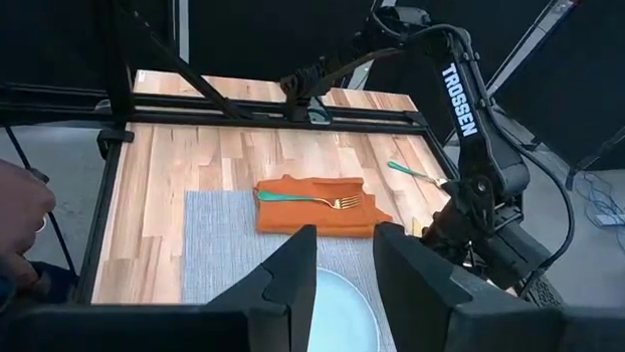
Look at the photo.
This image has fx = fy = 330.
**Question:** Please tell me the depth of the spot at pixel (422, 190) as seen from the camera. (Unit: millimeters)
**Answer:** 758 millimeters

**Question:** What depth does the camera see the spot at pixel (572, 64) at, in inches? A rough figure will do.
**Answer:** 94 inches

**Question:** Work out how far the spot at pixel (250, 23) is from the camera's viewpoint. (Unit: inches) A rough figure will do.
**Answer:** 54 inches

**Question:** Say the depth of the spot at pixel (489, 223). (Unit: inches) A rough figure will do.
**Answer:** 15 inches

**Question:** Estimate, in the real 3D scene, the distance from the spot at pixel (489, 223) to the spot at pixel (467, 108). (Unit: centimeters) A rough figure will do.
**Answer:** 14 centimeters

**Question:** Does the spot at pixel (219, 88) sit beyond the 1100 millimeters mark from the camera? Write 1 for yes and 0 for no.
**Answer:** 0

